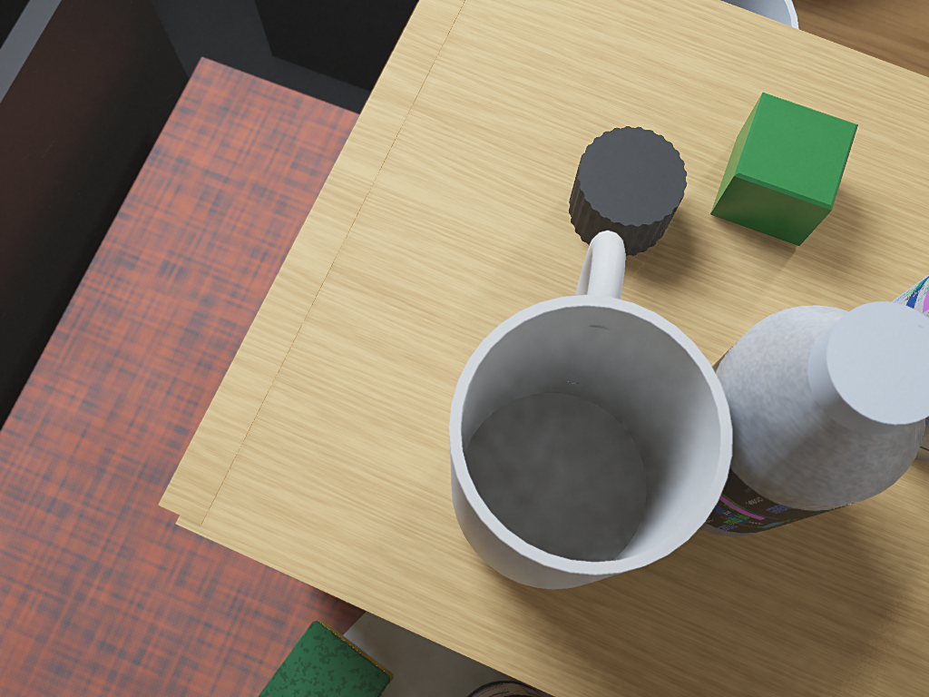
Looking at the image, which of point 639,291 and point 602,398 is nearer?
point 602,398

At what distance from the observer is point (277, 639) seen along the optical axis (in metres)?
0.70

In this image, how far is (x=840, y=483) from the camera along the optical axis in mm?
258

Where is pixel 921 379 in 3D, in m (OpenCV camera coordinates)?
(0.107, 0.007, 0.230)

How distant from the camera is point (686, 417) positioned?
0.961ft

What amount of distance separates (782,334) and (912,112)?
201mm

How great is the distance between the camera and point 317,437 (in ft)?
1.21

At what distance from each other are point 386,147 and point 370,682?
39.4 cm

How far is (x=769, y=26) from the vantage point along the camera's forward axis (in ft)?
1.38

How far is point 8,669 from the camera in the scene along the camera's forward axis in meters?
0.69

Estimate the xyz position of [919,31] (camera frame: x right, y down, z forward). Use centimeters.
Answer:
(25.5, -17.8, 54.8)

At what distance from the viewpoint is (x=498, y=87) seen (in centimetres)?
41.0

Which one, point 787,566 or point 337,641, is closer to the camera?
point 787,566

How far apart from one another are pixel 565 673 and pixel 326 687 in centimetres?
34.5

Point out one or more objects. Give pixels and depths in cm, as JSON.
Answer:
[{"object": "bottle", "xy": [820, 412], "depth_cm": 24.5}, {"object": "mug", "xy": [586, 436], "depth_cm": 36.6}]

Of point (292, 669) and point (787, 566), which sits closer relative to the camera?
point (787, 566)

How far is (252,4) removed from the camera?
73.36 inches

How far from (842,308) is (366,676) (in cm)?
41.4
